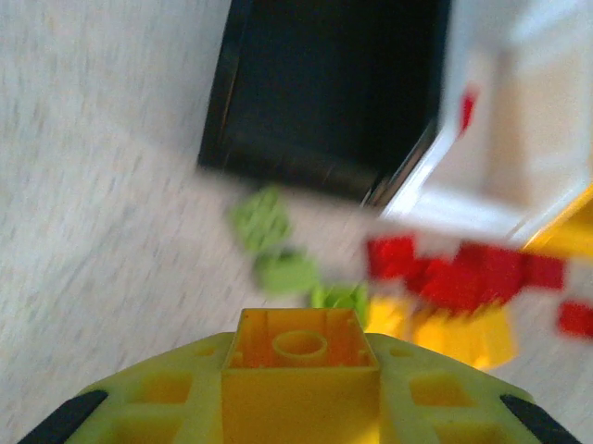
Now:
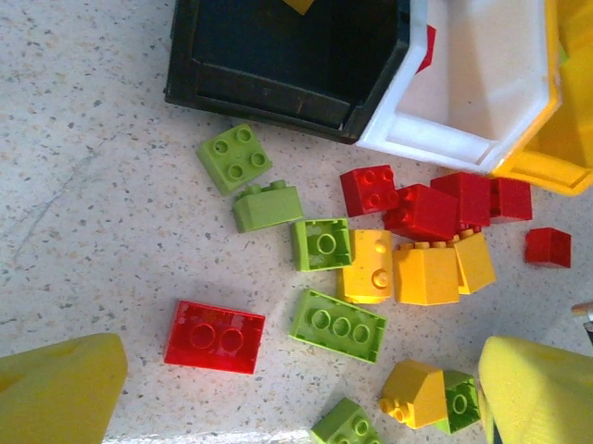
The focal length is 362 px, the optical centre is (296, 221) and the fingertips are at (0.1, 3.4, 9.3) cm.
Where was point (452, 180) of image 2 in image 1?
[479, 254]
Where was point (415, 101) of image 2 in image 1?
[451, 165]
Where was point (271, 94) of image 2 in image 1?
[298, 165]
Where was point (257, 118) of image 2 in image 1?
[284, 182]
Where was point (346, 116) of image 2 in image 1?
[374, 183]
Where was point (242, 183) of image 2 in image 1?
[263, 247]
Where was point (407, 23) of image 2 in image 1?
[436, 114]
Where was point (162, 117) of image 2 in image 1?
[195, 177]
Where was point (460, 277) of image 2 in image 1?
[478, 351]
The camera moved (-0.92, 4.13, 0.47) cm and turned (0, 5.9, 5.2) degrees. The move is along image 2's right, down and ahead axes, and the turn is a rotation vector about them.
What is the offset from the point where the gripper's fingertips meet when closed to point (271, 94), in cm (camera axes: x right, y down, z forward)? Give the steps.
Match in image 1: (298, 165)
Lens distortion: small
Corrected for the turn = (298, 165) rotated by (0, -5.9, -5.2) degrees = (256, 166)
Shift in y = 166 − 94 = 72 px
Pixels from centre = 166 − 221 = -55 px
Depth = (focal length × move down − pixels from centre × move ahead) / shift = (362 × 4.13 − (-55) × 0.47) / 72 = (1495.06 − (-25.85)) / 72 = 1520.91 / 72 = 21.1 cm
Right of the camera = (x − centre x) × depth / focal length = (271 − 296) × 21.1 / 362 = -1.5 cm
Down from the camera = (y − centre y) × depth / focal length = (94 − 221) × 21.1 / 362 = -7.4 cm
Offset = (right, down, depth) − fingertips = (-1.5, -7.4, 21.1) − (0.1, 3.4, 9.3) = (-1.6, -10.8, 11.8) cm
Between the fingers? no
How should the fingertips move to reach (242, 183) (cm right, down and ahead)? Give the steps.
Match in image 1: (263, 247)
Lens distortion: small
Corrected for the turn = (263, 247) rotated by (0, -5.9, -5.2) degrees = (228, 252)
Shift in y = 252 − 183 = 69 px
Pixels from centre = 252 − 221 = 31 px
Depth = (focal length × move down − pixels from centre × move ahead) / shift = (362 × 4.13 − 31 × 0.47) / 69 = (1495.06 − 14.57) / 69 = 1480.49 / 69 = 21.5 cm
Right of the camera = (x − centre x) × depth / focal length = (242 − 296) × 21.5 / 362 = -3.2 cm
Down from the camera = (y − centre y) × depth / focal length = (183 − 221) × 21.5 / 362 = -2.3 cm
Offset = (right, down, depth) − fingertips = (-3.2, -2.3, 21.5) − (0.1, 3.4, 9.3) = (-3.3, -5.7, 12.2) cm
Between the fingers? no
